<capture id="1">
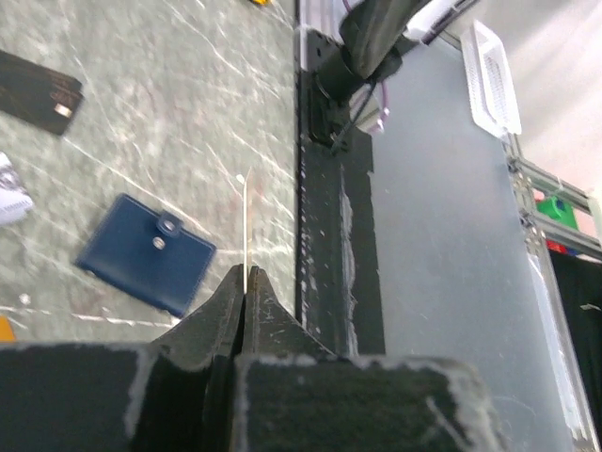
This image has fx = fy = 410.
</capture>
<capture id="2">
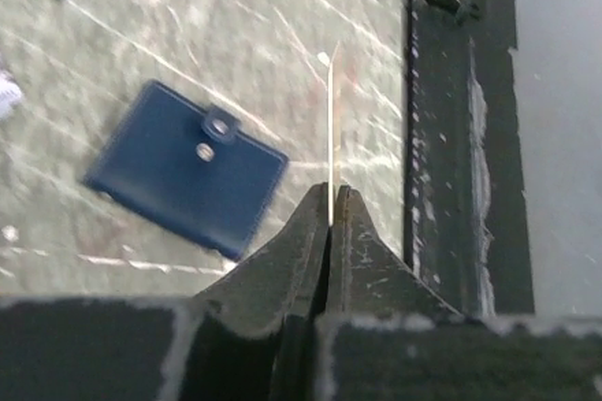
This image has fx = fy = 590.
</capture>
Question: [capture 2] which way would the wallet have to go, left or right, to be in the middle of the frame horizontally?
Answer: Right

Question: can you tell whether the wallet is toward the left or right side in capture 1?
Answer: Left

